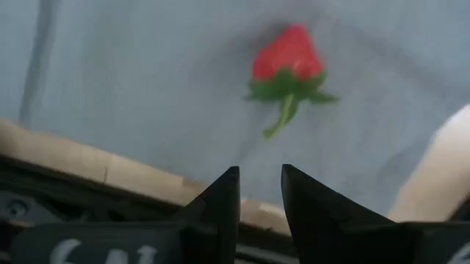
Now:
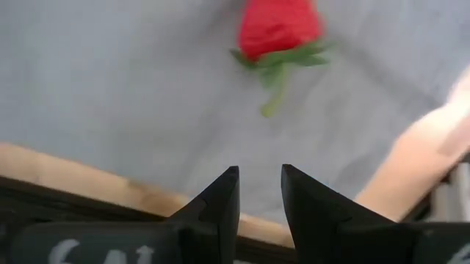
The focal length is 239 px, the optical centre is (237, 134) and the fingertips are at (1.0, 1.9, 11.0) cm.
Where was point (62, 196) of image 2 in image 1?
[127, 192]
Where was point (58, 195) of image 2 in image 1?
[122, 192]
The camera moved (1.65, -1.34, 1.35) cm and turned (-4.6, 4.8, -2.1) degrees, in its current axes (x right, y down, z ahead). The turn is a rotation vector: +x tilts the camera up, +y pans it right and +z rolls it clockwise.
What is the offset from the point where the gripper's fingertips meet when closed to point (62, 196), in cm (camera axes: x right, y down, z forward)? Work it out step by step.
In image 1: (127, 192)
Lens distortion: small
With the camera's turn undone = (127, 192) rotated by (4.6, -4.8, 2.1) degrees = (102, 170)
Shift in x = 102 - 62 = 40 px
Pixels from centre = 102 - 237 = -135 px
Depth = (focal length × move right - pixels from centre × move ahead) / shift = (239 × 1.65 - (-135) × 1.35) / 40 = (394.35 - (-182.25)) / 40 = 576.6 / 40 = 14.4 cm
Right of the camera ≈ -10.8 cm
Down from the camera ≈ 3.8 cm
Offset = (right, down, depth) - fingertips = (-10.8, 3.8, 14.4) - (1.0, 1.9, 11.0) = (-11.8, 1.9, 3.4) cm
Between the fingers? no
